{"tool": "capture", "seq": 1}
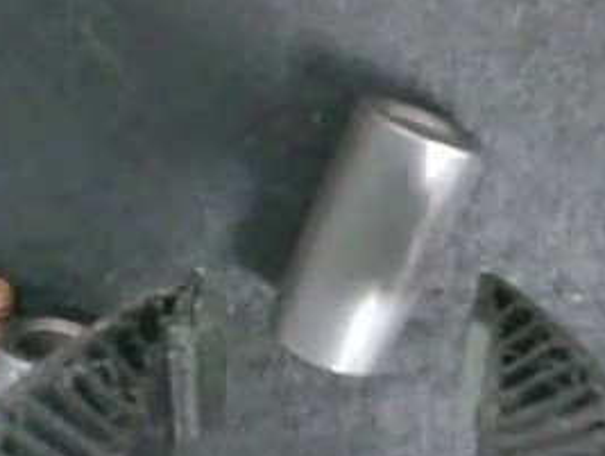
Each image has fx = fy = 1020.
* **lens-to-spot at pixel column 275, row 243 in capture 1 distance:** 14.4 cm
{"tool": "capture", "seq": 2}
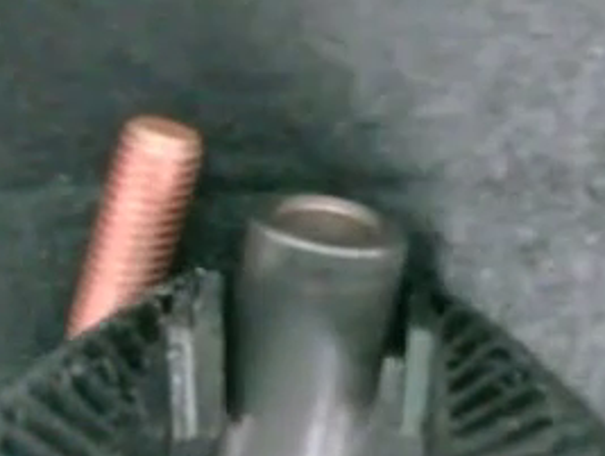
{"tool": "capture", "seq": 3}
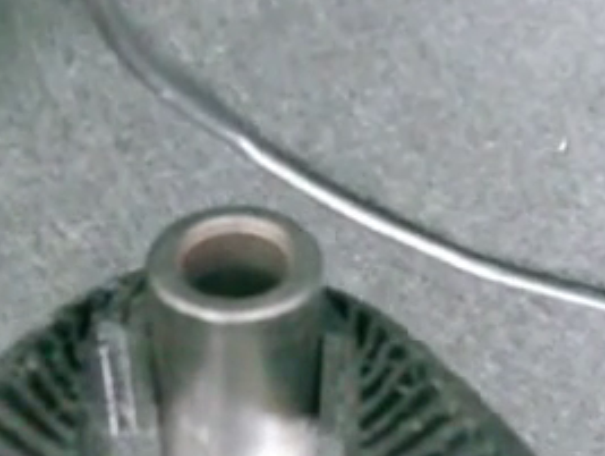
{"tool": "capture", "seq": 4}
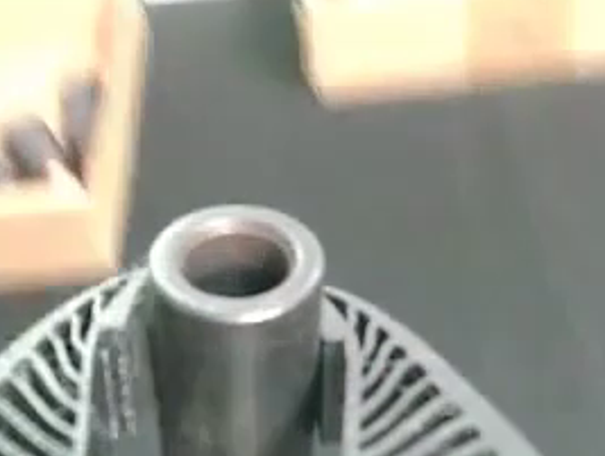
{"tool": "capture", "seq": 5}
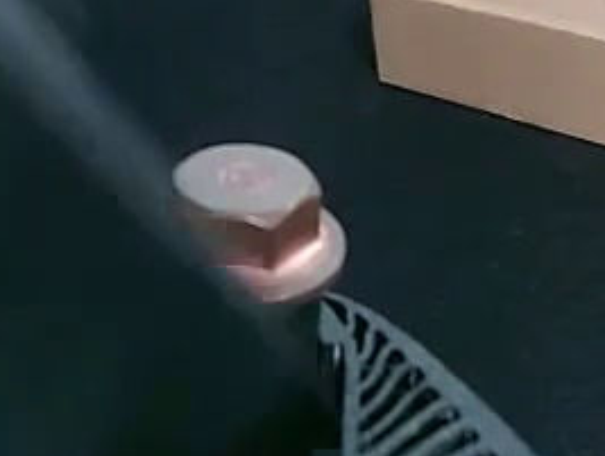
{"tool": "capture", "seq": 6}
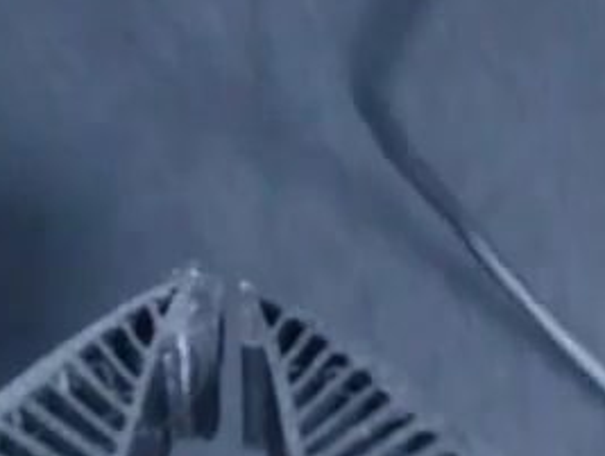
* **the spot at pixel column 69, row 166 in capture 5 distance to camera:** 7.5 cm
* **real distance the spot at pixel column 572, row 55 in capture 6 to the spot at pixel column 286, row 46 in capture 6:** 6.2 cm
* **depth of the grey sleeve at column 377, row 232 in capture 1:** 13.5 cm
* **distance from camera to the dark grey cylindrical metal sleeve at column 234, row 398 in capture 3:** 11.9 cm
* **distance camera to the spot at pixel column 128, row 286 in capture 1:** 15.1 cm
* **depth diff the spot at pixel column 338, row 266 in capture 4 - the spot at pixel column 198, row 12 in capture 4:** -10.7 cm
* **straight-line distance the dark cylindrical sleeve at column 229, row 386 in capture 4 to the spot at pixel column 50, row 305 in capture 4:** 24.5 cm
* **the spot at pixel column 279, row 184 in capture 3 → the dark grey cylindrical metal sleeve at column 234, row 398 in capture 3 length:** 7.1 cm
